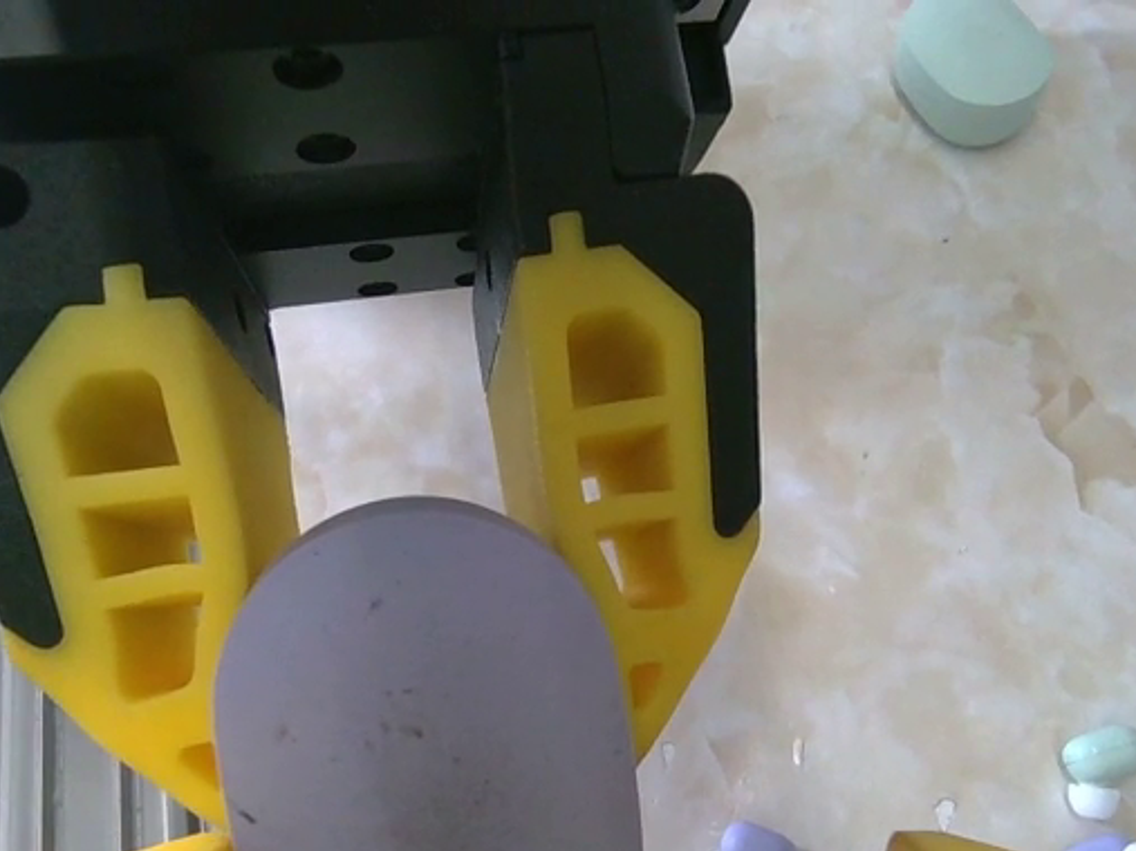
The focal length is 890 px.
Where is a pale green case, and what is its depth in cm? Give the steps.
Pixel: (966, 63)
Endpoints: (892, 75), (1049, 75)
Apparent size = 1049 − 892 = 157 px
True size ≈ 5.3 cm
Distance from the camera = focal length × true size ÷ apparent size = 890 × 5.3 ÷ 157 = 30.0 cm
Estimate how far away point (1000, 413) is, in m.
0.288
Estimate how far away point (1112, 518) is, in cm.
27.1
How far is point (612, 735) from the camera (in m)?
0.088
